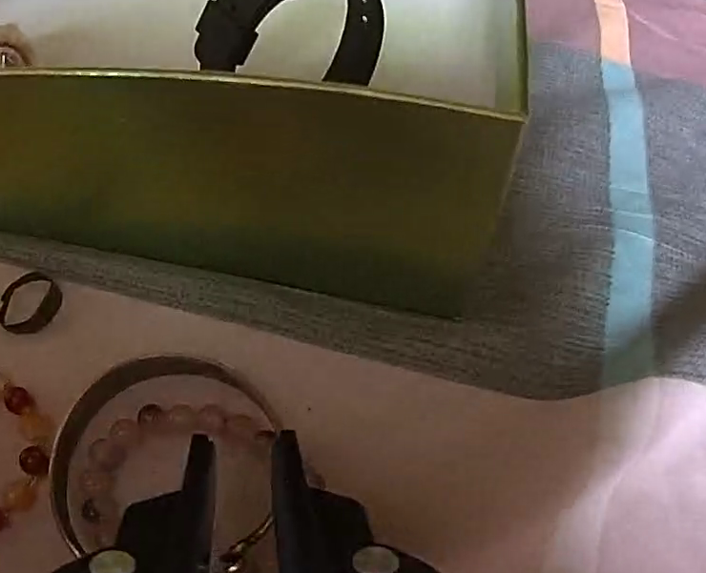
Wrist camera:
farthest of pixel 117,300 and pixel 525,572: pixel 117,300
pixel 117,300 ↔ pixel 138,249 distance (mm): 16
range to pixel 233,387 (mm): 146
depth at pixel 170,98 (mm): 106
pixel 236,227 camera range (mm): 141
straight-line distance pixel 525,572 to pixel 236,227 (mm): 109
